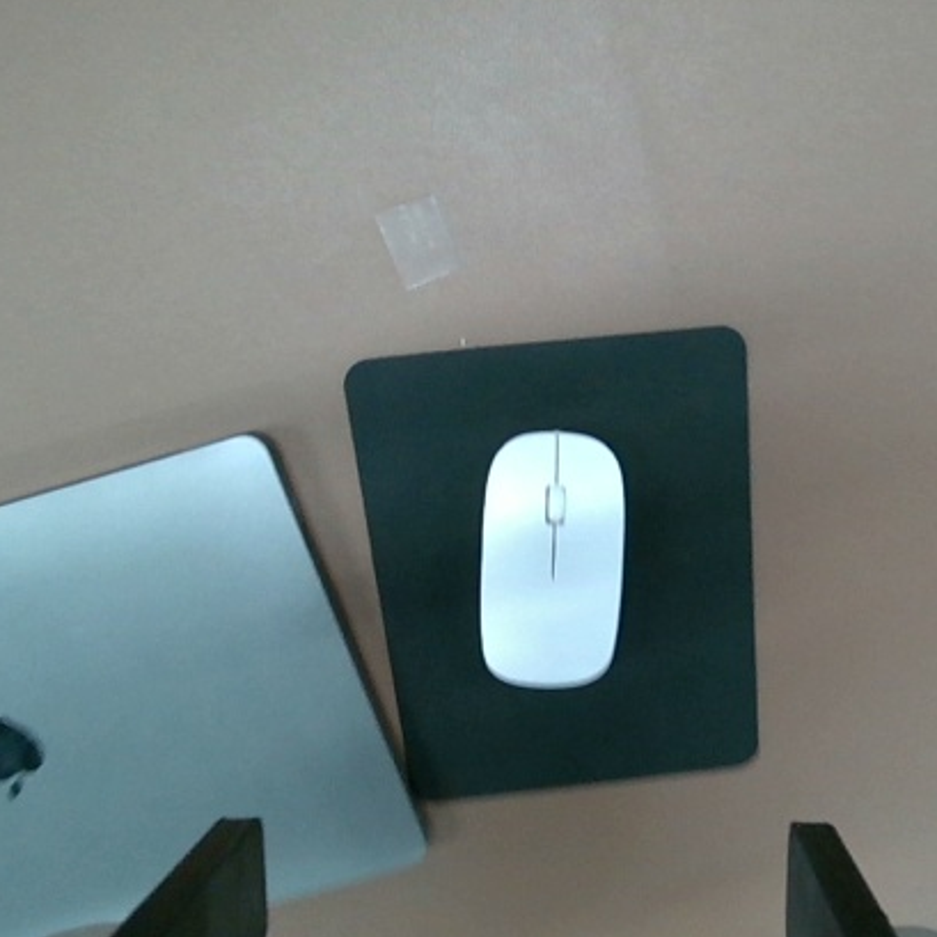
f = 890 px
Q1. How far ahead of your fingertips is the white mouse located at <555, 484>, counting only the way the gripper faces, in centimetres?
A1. 20.5 centimetres

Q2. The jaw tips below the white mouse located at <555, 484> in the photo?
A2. Yes

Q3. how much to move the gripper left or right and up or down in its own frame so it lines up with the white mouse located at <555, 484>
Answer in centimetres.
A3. Left by 0.2 centimetres; up by 5.4 centimetres

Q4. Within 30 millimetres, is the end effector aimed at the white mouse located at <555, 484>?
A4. No

